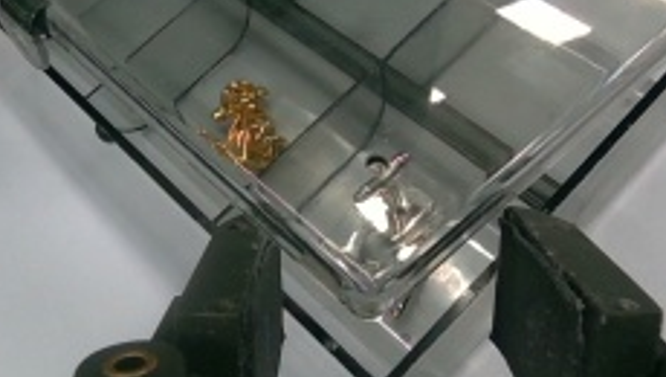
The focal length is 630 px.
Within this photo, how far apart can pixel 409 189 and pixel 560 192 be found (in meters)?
0.071

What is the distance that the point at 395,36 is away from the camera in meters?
0.198

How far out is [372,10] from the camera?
0.672 ft

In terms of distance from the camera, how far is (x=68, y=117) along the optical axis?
0.696ft

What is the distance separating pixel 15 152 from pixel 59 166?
1.9cm

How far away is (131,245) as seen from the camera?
7.23 inches

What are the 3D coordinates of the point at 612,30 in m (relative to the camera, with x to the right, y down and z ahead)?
(0.081, -0.045, 0.183)

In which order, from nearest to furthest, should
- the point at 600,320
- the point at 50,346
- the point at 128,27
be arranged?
1. the point at 600,320
2. the point at 50,346
3. the point at 128,27

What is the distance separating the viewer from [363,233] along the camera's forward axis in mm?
167

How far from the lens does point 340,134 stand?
18.4cm

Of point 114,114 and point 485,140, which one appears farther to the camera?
point 485,140

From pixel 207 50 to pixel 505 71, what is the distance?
91mm

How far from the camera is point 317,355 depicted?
0.156 meters

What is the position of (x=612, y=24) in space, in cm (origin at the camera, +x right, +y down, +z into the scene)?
(8.1, -4.7, 18.4)

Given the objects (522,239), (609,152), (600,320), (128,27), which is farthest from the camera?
(128,27)

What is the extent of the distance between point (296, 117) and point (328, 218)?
36mm

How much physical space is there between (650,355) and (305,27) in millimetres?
136

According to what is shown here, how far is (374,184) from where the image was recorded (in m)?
0.174

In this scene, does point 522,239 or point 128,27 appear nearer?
point 522,239

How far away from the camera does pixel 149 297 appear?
17.5 centimetres

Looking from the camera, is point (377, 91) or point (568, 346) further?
point (377, 91)

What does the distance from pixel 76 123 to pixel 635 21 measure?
17.5 centimetres

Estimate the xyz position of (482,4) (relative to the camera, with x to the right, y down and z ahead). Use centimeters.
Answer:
(4.6, -5.6, 19.6)
